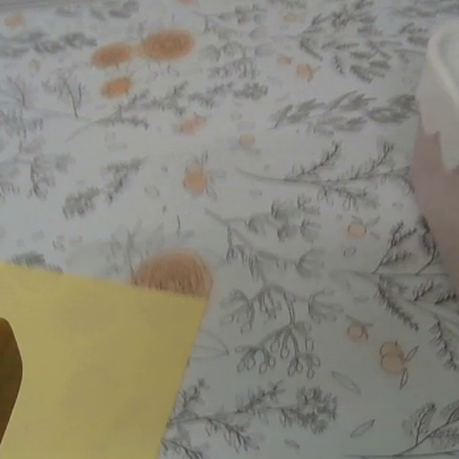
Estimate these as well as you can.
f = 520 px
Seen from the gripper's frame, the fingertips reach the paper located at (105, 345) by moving 78 mm left, 108 mm down and 101 mm forward.
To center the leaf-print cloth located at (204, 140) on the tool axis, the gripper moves 46 mm left and 62 mm down.
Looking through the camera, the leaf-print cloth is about 320 mm away.
